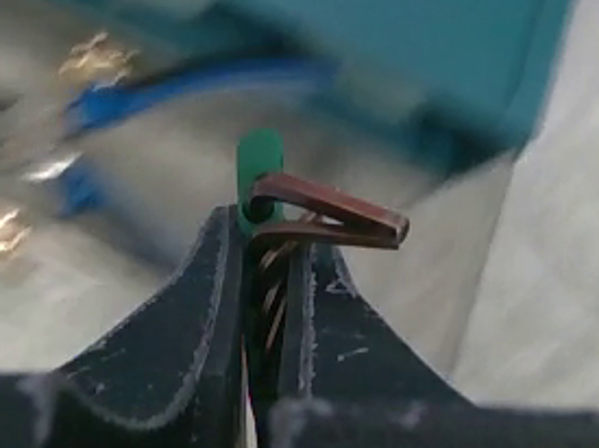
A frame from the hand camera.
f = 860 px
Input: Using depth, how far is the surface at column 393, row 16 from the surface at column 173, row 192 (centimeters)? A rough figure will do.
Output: Roughly 17 centimeters.
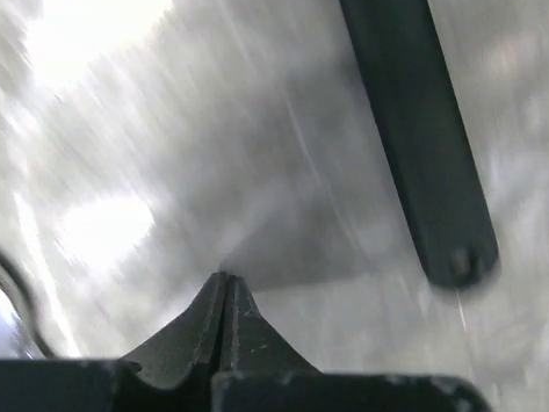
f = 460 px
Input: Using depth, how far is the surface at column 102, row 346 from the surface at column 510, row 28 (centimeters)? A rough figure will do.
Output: Roughly 16 centimeters.
